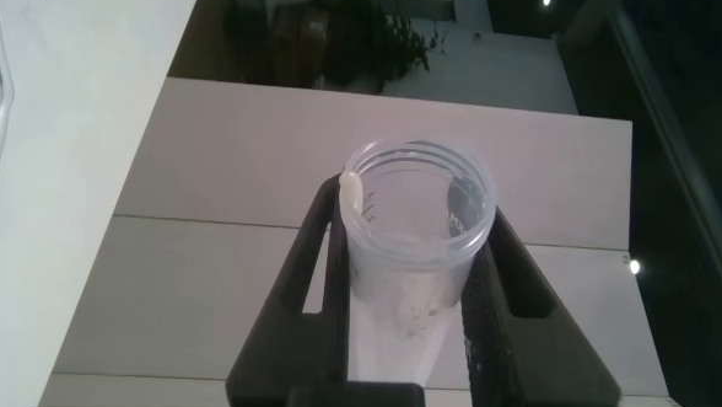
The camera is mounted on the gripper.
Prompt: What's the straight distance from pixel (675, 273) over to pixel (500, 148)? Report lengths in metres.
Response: 2.66 meters

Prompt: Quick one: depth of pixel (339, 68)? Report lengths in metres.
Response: 4.10 meters

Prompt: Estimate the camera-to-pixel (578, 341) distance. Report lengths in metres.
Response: 0.07 meters

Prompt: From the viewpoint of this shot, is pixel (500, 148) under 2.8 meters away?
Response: yes

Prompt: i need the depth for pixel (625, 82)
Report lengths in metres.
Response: 3.43 meters

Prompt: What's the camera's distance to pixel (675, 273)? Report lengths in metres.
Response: 2.91 meters

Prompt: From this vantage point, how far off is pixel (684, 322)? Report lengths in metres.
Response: 2.83 meters

